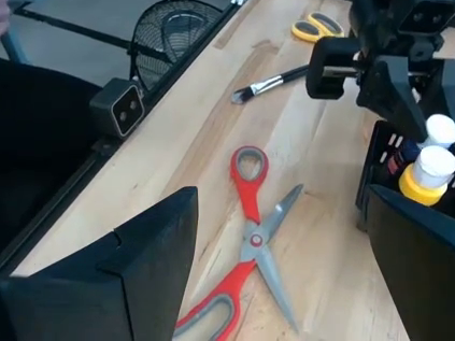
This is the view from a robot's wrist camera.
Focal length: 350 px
Input: Which side of the photo, top or bottom, should a crop start from so that the yellow paint bottle near column 426, row 175 disappears before the red scissors?
Output: top
Input: Setting something down next to the red scissors but not between the red scissors and the yellow paint bottle near column 426, row 175, which side of the red scissors should it go, right or left?
Output: left
Input: Suppose the lens faces north horizontally: is the yellow paint bottle near column 426, row 175 more to the east or west of the image centre?
Output: east
Input: Moving your eyes upward from the bottom of the picture, which do you hit first: the red scissors or the yellow paint bottle near column 426, row 175?
Output: the red scissors
